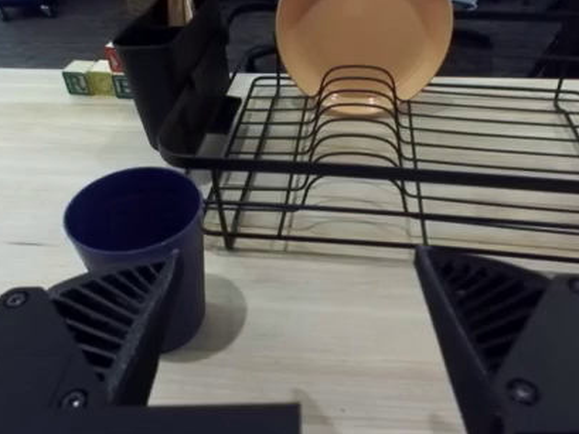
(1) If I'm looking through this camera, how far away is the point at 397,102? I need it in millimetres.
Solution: Approx. 535 millimeters
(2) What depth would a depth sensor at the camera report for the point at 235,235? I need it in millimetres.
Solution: Approx. 407 millimeters
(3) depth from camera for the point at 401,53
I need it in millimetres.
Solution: Approx. 536 millimeters
